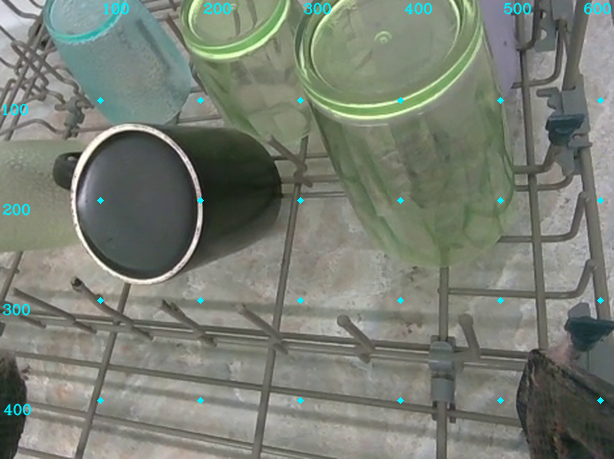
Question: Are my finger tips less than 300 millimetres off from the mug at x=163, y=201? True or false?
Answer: true

